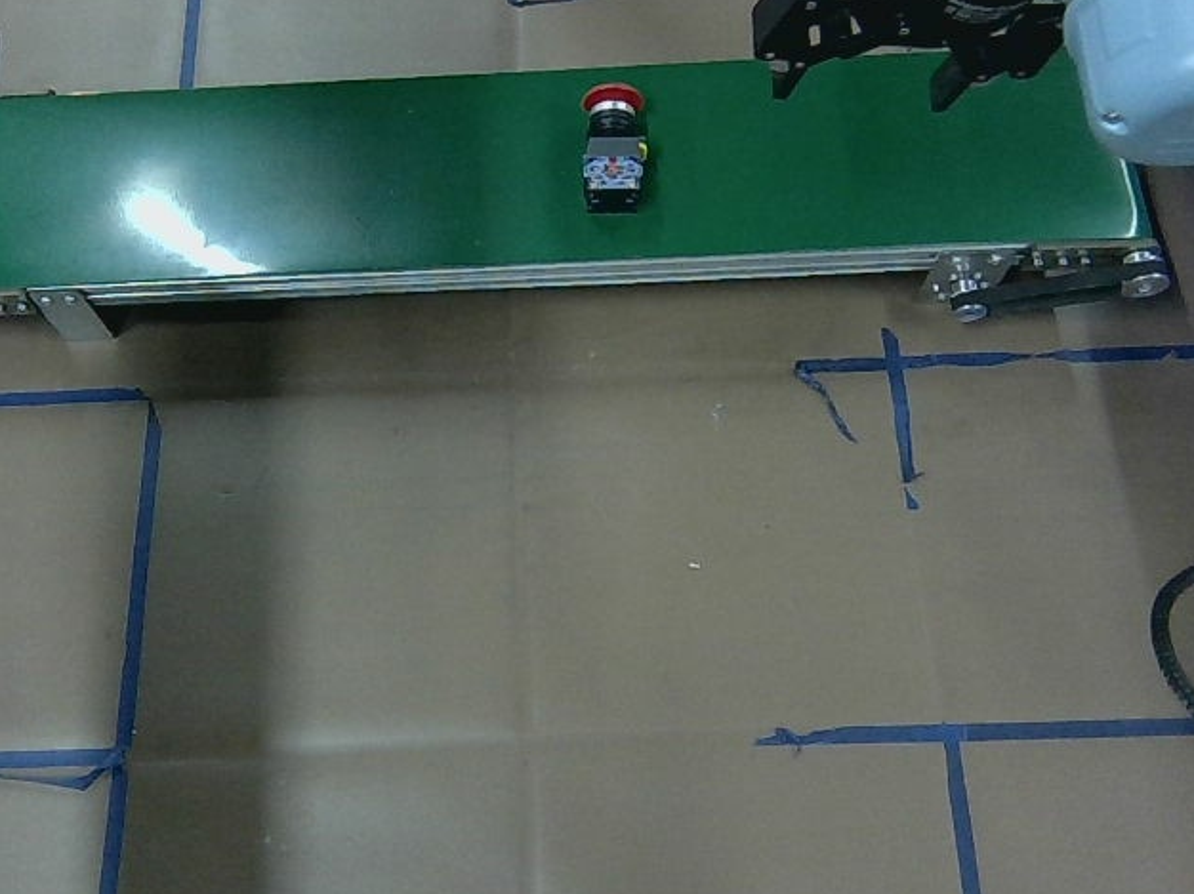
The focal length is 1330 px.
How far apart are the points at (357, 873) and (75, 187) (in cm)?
47.3
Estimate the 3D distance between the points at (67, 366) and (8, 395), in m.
0.04
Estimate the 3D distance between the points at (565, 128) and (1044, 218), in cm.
30.8
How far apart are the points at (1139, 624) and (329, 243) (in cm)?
54.8
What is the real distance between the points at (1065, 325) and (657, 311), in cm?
26.6
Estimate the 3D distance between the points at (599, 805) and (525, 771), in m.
0.05
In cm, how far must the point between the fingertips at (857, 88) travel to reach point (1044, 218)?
18.4
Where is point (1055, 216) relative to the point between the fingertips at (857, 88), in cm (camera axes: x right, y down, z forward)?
15.1, 5.7, 9.8
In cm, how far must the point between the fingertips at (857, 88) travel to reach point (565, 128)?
21.4
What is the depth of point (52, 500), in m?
0.87
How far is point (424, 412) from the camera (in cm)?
87.6
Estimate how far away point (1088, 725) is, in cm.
77.3
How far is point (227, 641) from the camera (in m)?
0.82
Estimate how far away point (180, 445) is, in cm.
87.4
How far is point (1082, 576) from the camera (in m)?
0.81
